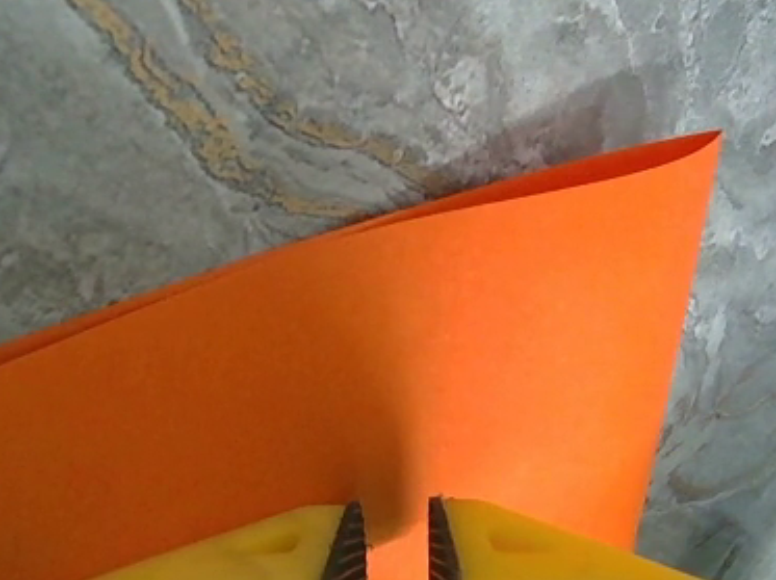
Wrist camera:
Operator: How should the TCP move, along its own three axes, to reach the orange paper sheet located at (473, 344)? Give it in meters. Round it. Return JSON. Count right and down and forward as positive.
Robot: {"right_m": 0.01, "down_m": -0.02, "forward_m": 0.01}
